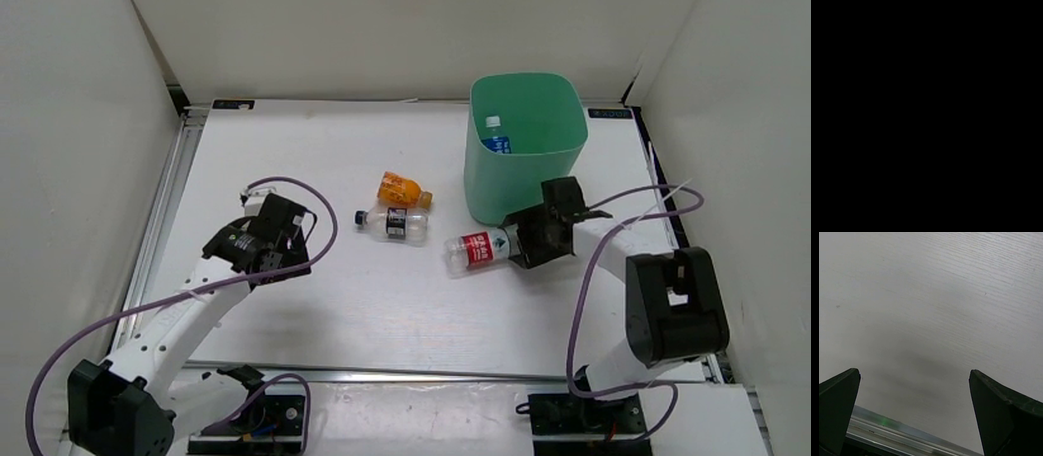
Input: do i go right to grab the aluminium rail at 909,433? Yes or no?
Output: no
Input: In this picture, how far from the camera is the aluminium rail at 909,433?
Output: 12.4 inches
